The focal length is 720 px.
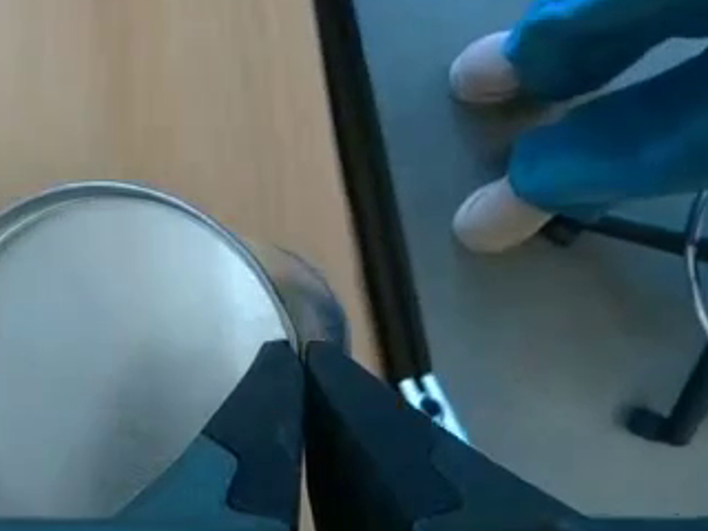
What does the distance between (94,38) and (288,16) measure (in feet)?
0.217

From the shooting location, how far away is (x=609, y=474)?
52.57 inches

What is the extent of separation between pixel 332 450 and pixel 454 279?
1.217 m

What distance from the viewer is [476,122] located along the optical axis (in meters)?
1.306

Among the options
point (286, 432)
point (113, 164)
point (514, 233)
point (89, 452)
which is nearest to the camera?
point (286, 432)

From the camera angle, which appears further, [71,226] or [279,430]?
[71,226]

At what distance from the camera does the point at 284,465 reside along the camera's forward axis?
0.222ft

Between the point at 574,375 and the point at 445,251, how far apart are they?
309mm

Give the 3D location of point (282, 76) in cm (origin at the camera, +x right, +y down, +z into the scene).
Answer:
(-2.5, -6.4, 24.0)

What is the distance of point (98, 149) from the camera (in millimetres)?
224

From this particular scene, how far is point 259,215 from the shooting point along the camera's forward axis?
0.774 feet

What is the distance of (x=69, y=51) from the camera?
224mm

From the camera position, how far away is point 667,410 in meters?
1.359

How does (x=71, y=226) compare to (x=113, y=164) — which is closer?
(x=71, y=226)

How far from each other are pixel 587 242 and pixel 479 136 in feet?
0.869

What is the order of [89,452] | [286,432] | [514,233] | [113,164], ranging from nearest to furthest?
[286,432] → [89,452] → [113,164] → [514,233]

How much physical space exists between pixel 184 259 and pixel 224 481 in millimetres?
66

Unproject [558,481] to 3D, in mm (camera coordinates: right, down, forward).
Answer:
(342, 370, 1316)

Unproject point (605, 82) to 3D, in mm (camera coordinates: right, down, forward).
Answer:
(377, -281, 1171)

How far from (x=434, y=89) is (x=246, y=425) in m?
1.270

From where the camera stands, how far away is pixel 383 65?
50.27 inches

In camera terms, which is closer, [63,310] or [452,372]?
[63,310]

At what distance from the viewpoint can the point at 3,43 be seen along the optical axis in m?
0.219
